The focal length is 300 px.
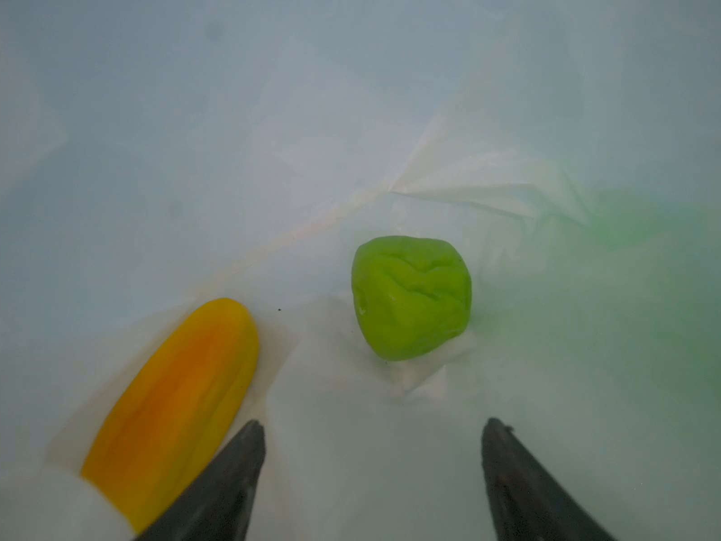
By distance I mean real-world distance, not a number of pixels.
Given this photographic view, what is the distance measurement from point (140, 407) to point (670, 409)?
0.30 meters

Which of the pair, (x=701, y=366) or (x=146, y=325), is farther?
(x=146, y=325)

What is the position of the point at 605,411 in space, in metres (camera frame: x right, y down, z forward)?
(0.145, 0.078, 0.176)

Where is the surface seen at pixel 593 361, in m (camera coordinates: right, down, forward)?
(0.151, 0.055, 0.192)

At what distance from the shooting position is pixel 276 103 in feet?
1.03

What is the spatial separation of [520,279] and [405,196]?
120 mm

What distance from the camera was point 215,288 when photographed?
0.26m

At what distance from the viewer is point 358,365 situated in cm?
20.9

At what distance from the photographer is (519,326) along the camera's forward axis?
0.21m

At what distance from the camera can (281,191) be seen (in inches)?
11.91

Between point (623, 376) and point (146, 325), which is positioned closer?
point (623, 376)

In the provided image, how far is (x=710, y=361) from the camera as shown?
181 mm

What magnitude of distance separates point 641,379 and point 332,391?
19.2 cm

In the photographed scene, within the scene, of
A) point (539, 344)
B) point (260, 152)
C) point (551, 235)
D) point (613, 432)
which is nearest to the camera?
point (613, 432)

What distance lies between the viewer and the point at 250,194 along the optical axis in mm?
305

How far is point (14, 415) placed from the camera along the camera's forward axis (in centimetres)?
21.9

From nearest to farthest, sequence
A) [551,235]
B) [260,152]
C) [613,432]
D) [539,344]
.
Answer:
[613,432] < [539,344] < [551,235] < [260,152]

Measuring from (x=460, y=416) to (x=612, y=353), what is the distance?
0.11 meters

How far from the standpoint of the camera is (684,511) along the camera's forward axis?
0.480ft

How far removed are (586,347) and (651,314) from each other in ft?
0.18

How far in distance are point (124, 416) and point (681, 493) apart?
11.74 inches

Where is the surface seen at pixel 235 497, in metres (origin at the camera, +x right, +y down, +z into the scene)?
(-0.030, 0.052, 0.077)
